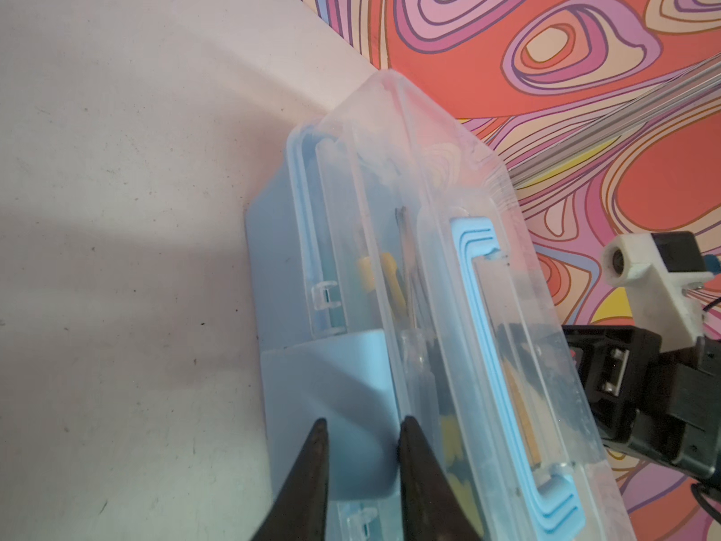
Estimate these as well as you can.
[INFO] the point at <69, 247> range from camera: 13.6 cm
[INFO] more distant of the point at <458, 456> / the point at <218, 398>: the point at <218, 398>
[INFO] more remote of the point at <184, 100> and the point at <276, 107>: the point at <276, 107>
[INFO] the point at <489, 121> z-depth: 59.4 cm
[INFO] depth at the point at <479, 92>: 53.1 cm
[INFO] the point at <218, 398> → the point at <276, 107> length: 21.4 cm
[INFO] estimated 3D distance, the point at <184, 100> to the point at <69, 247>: 11.3 cm
